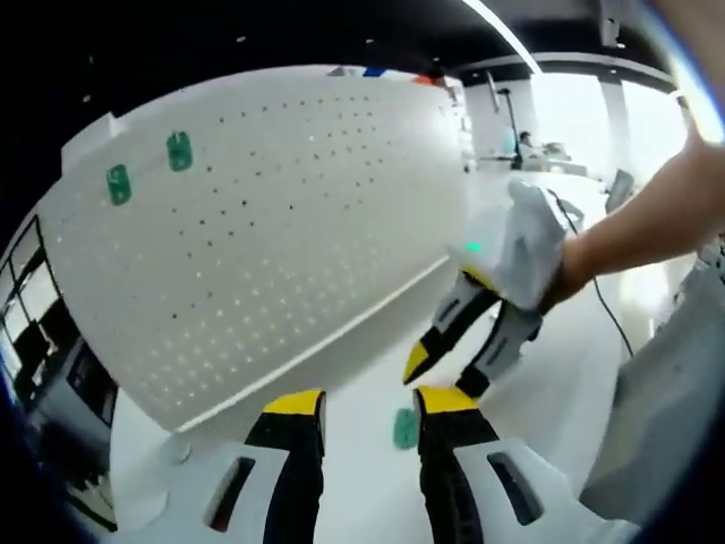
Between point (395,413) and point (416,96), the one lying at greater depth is point (416,96).
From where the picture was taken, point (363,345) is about 333 millimetres away.
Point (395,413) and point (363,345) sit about 122 millimetres from each other.
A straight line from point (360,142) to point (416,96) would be 170 millimetres long.
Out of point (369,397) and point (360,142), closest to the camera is point (369,397).
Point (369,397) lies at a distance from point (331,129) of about 332 millimetres.
